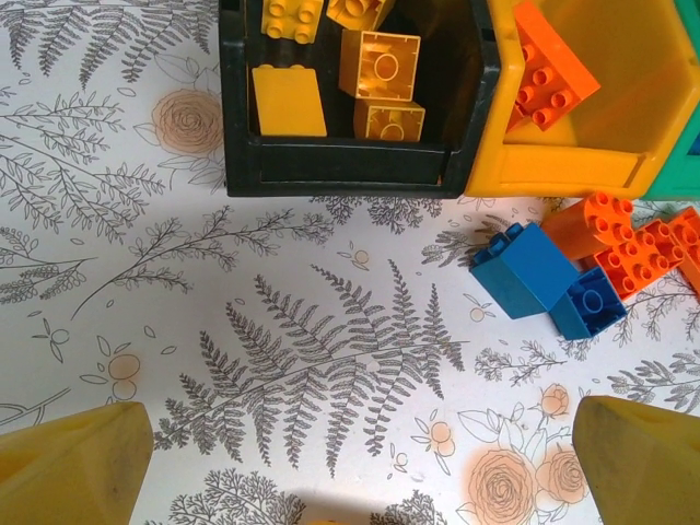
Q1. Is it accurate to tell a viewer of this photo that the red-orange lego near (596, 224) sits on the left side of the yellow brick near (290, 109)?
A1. No

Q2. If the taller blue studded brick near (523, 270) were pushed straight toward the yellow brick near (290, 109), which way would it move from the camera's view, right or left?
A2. Left

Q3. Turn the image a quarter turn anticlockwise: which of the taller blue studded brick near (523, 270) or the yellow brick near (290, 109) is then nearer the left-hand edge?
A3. The yellow brick

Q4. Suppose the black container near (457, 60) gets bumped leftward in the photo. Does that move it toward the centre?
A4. Yes

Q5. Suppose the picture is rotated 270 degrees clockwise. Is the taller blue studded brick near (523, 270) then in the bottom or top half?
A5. Top

